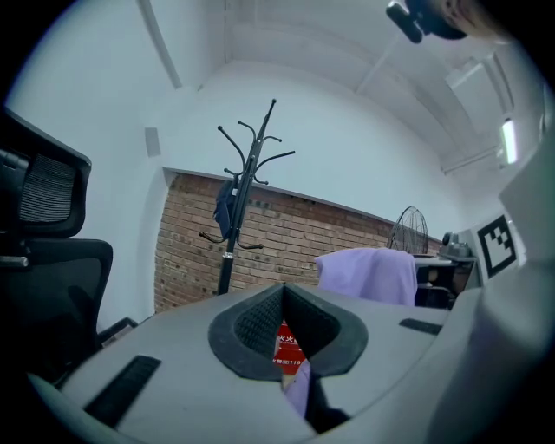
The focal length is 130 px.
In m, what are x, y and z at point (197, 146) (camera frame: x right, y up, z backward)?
(-0.615, 0.562, -0.808)

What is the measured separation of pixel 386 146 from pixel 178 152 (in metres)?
1.941

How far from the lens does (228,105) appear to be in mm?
875

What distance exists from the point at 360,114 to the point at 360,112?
0.054 m

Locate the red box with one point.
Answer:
[290, 342]

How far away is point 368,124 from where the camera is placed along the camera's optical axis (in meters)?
1.047

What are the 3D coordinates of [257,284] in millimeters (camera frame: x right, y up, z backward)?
(-162, -478, -926)

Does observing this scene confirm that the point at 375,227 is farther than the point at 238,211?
Yes

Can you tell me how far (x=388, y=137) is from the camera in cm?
107.6

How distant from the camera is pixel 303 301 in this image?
82 mm

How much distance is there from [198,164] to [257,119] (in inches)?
23.01

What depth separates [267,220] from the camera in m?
0.986

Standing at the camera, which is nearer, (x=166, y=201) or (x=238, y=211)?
(x=238, y=211)

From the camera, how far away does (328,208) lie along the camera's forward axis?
1.062 metres

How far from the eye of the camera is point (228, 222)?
499 mm

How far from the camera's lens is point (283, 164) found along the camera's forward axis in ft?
2.890

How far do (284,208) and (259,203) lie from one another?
199mm

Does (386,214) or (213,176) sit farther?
(386,214)
